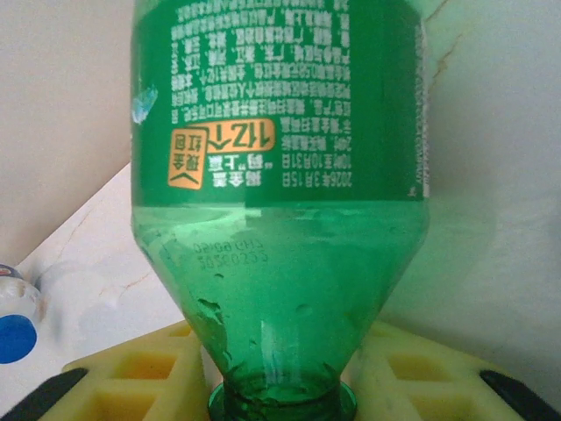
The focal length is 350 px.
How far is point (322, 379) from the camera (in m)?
0.067
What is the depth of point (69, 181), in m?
0.239
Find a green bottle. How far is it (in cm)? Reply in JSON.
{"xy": [281, 190], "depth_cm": 5.8}
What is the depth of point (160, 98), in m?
0.063
